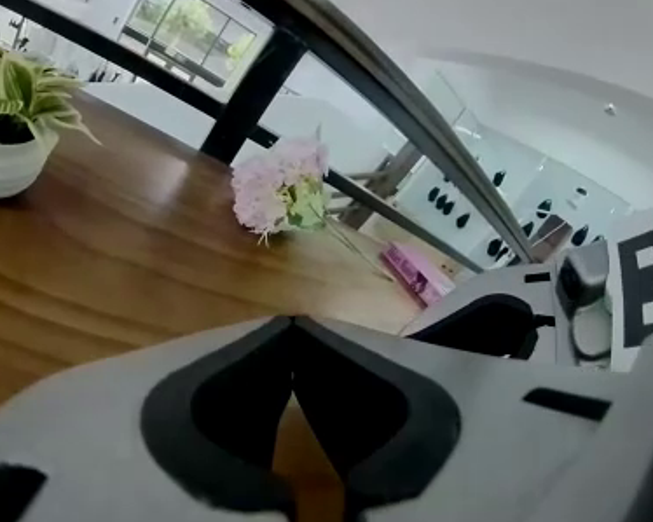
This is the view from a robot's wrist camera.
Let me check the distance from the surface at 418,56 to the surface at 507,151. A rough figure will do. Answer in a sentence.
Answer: The direct distance between the surface at 418,56 and the surface at 507,151 works out to 77 in.
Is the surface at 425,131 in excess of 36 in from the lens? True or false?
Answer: false
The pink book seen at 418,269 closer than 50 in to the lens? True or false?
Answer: true
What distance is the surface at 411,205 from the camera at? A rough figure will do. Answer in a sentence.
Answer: From the lens, the surface at 411,205 is about 159 in away.
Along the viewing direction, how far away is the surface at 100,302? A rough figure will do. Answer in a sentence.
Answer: Seen from the camera, the surface at 100,302 lies at a depth of 4 in.
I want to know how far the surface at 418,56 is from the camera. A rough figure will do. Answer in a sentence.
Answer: The surface at 418,56 is at a depth of 93 in.
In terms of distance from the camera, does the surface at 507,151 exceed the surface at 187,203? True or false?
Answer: true
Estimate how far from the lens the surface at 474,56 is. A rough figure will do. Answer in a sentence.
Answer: The camera sees the surface at 474,56 at a depth of 70 in.
